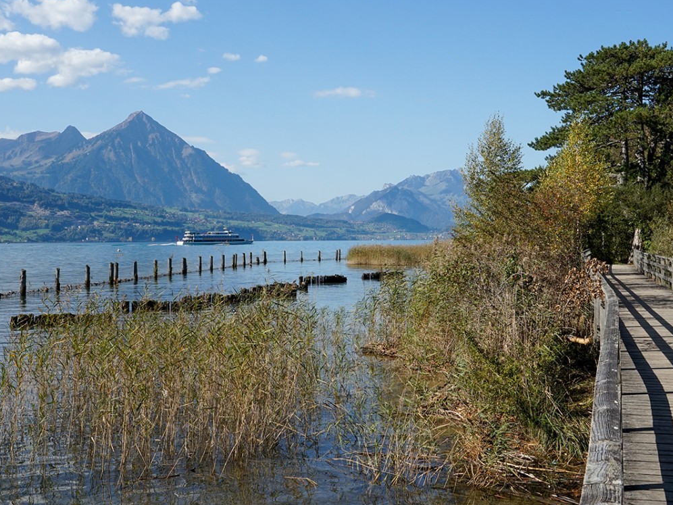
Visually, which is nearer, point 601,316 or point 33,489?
point 33,489

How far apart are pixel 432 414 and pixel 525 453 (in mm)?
1976

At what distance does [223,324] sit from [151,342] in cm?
147

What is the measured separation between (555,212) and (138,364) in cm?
2533

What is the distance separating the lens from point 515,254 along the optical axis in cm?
1710

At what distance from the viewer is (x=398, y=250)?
2650 inches

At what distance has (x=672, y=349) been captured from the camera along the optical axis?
12.4 metres

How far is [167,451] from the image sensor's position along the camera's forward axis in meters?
9.52

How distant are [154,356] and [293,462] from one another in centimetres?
291

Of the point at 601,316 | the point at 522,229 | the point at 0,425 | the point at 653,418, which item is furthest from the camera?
the point at 522,229

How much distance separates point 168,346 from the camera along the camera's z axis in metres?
11.1

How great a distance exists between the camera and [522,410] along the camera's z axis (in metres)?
9.52

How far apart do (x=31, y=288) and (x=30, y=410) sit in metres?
34.6

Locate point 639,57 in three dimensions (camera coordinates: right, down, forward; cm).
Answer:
(1857, -1204, 4327)

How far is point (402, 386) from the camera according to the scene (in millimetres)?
13989

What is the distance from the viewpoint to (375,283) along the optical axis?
4704 cm

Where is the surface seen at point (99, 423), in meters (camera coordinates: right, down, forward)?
(-3.45, 2.49, 9.81)

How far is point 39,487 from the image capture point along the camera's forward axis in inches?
326

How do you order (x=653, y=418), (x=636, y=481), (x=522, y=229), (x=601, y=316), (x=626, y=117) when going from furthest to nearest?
1. (x=626, y=117)
2. (x=522, y=229)
3. (x=601, y=316)
4. (x=653, y=418)
5. (x=636, y=481)

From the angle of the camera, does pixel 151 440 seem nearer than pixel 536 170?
Yes

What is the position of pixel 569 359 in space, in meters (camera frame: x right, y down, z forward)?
(4.51, 2.07, 13.81)

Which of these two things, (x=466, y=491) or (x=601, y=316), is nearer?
(x=466, y=491)

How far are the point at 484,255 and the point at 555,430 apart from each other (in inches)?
302
